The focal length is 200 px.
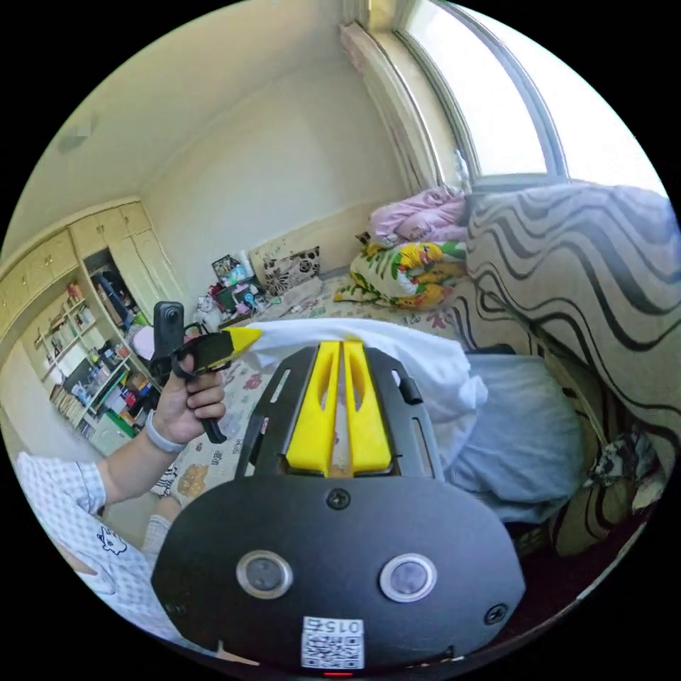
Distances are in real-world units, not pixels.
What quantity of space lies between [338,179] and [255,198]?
3.076 ft

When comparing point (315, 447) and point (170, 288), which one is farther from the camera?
point (170, 288)

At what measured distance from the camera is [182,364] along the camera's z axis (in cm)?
16.1

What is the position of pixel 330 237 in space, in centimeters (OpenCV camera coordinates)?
(-12.9, -112.4, 190.1)

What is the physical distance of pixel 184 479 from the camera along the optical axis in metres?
0.563

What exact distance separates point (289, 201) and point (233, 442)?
7.281 feet

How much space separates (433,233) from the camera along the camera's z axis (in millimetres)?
809

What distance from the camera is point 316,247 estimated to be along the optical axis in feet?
6.149

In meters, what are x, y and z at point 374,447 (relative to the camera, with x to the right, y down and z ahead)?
(0.011, 0.035, 0.063)

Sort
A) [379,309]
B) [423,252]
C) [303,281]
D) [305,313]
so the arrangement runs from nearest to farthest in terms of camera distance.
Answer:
[423,252]
[379,309]
[305,313]
[303,281]

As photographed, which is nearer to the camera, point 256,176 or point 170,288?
point 256,176

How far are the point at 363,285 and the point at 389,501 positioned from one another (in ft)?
4.395

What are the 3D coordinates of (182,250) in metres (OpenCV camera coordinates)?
(-2.213, -1.320, 2.053)

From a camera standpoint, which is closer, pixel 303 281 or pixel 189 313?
pixel 303 281

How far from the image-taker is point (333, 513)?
0.134 ft

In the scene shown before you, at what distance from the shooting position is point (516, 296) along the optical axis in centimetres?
41.7

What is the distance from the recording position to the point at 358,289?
1.328 meters

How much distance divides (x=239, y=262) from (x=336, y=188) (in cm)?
138.5

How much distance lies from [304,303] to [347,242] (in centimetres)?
84.7

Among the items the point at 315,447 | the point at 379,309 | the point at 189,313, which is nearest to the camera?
the point at 315,447

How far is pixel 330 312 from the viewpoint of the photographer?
1.323 metres

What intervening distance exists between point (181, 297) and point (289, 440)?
325.1cm

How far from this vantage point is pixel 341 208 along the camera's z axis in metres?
1.780
